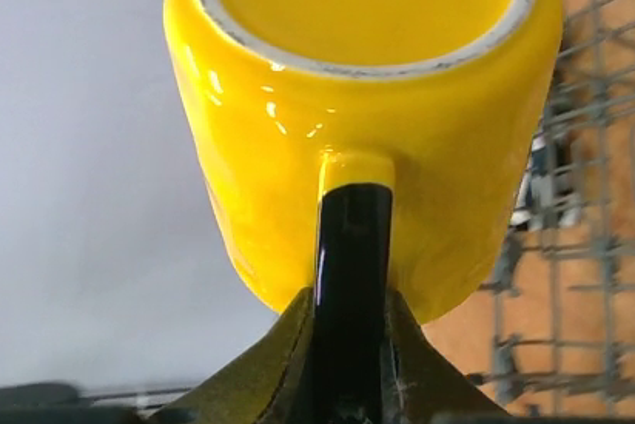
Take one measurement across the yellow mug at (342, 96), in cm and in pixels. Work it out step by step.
Actual size ≈ 7.2 cm
Endpoints: (179, 86), (540, 109)
Size in the image = √((540 - 179)² + (109 - 86)²) = 362 px
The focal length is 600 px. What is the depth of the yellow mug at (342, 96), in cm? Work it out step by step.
Distance from the camera = focal length × actual size / size in the image = 600 × 7.2 / 362 = 11.9 cm
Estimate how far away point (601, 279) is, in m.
0.44
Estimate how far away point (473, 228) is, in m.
0.13
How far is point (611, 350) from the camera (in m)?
0.42
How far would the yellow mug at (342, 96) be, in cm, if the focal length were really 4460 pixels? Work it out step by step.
Distance from the camera = focal length × actual size / size in the image = 4460 × 7.2 / 362 = 88.7 cm
